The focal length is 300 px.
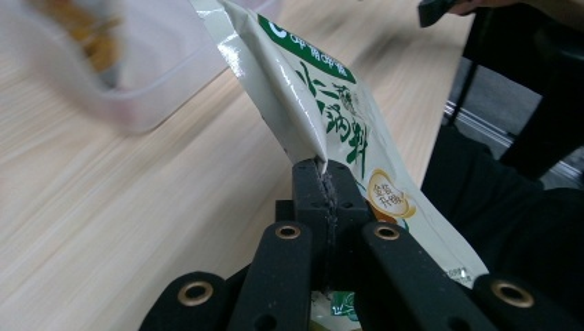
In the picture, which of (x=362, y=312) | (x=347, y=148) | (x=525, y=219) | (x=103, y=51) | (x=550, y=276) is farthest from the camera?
(x=525, y=219)

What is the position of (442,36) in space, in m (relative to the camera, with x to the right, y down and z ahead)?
(0.208, -0.179, 0.411)

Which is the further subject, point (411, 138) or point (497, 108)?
point (497, 108)

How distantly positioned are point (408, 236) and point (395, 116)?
0.833 ft

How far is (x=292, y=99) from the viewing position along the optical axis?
0.336 ft

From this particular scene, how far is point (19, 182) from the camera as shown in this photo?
19.1cm

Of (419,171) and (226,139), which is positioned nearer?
(226,139)

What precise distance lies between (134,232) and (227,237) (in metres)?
0.059

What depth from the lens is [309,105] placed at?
0.351 feet

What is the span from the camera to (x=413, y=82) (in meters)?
0.340

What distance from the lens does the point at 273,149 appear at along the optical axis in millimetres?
249

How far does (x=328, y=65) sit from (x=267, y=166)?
111 mm

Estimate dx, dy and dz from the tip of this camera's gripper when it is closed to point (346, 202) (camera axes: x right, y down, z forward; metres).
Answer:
(0.005, 0.002, -0.031)

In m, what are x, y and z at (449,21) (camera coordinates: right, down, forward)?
(0.232, -0.213, 0.438)

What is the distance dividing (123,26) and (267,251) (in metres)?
0.181

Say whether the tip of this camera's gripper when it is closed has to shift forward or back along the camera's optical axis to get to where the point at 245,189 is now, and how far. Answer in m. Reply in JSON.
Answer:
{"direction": "forward", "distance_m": 0.110}

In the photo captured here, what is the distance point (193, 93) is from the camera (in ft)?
0.835

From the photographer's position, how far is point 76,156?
0.210 metres

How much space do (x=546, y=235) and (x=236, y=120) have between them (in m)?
0.324

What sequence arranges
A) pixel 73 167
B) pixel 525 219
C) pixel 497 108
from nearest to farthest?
pixel 73 167
pixel 525 219
pixel 497 108

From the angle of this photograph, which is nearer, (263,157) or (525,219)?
(263,157)

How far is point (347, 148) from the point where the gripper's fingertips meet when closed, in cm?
3.3

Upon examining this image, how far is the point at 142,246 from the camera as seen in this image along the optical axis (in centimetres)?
18.8

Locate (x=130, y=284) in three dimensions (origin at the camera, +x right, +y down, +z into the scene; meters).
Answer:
(-0.095, 0.070, 0.175)

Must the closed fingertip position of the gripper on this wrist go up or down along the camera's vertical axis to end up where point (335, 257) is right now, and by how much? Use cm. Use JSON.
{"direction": "down", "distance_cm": 1.7}

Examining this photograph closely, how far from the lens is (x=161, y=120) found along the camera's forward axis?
0.234m

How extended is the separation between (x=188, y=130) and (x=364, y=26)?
273 millimetres
